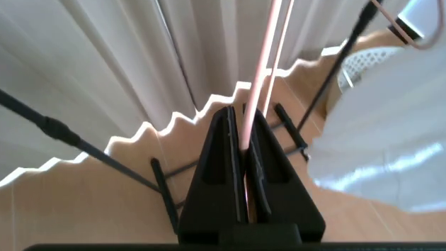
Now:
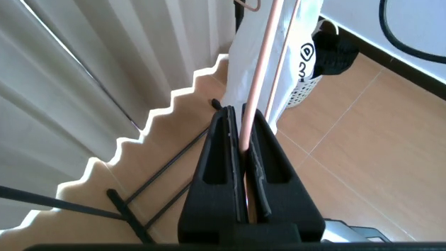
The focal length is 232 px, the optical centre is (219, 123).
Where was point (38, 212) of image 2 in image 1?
[88, 156]
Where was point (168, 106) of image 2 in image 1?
[230, 95]
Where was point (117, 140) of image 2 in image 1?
[173, 113]
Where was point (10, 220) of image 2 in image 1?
[65, 154]
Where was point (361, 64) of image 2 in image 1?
out of view
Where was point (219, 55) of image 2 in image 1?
[297, 60]
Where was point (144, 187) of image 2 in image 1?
[185, 167]
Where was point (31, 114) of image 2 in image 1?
[112, 70]
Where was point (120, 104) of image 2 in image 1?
[189, 82]
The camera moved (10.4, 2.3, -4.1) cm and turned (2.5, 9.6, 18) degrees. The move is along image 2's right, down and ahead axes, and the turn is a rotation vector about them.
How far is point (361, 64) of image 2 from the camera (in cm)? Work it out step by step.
In image 1: out of view, so can't triangulate
Estimated depth ≈ 148.9 cm
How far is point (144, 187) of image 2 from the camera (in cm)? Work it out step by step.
In image 1: (185, 167)
Lens distortion: small
Without the rotation = (185, 167) rotated by (-2.5, -9.6, -18) degrees = (162, 194)
Parallax in x = 162 − 144 = 18 px
Pixels from centre = 162 − 219 = -57 px
Depth = (focal length × move right − pixels from centre × move ahead) / parallax = (232 × 10.4 − (-57) × (-4.1)) / 18 = (2412.8 − 233.7) / 18 = 2179.1 / 18 = 121.1 cm
